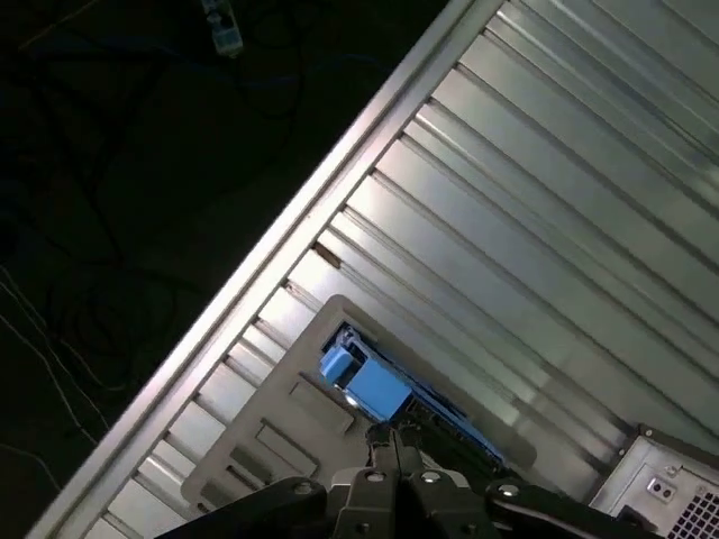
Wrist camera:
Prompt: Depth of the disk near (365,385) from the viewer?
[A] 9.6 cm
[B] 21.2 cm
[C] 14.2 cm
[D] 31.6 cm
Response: B

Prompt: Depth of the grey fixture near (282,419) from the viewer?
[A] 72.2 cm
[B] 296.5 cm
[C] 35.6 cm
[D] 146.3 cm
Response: C

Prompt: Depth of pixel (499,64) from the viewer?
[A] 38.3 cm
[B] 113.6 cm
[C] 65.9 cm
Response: A

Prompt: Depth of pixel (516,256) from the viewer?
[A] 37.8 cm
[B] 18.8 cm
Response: A

